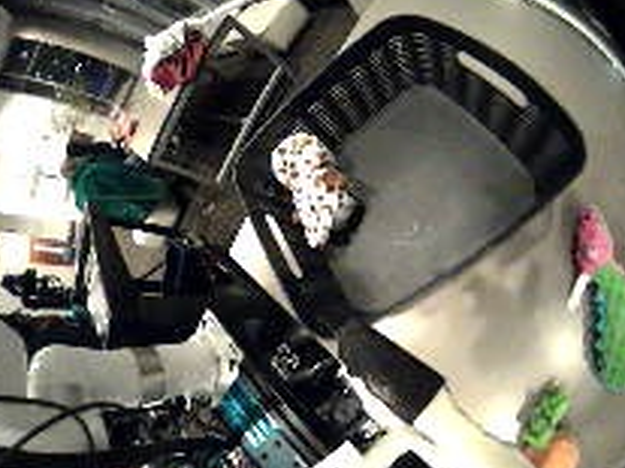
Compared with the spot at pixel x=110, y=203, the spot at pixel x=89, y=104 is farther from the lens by 2.2m.
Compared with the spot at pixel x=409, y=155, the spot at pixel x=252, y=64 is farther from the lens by 1.5m.
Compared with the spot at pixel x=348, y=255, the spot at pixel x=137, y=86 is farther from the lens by 1.7m.
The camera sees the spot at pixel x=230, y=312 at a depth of 0.7m.
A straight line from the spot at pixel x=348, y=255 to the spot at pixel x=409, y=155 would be 0.2m long.
